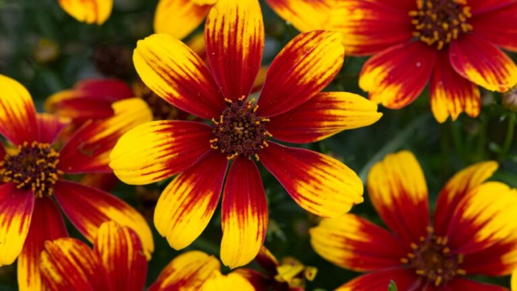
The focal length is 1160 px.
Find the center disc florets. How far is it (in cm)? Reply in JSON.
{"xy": [434, 259], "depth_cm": 20.9}
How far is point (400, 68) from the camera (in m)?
0.20
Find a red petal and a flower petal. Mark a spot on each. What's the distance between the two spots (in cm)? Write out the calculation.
Red petal: pixel (242, 214), depth ≈ 18.8 cm
Flower petal: pixel (324, 118), depth ≈ 19.0 cm
Offset in the image plane ≈ 2.1 cm
Depth offset = 19.0 − 18.8 = 0.2 cm
Distance = √(offset in the image plane² + depth offset²) = √(2.1² + 0.2²) = 2.1 cm
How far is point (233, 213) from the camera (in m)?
0.19
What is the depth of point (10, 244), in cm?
18.7
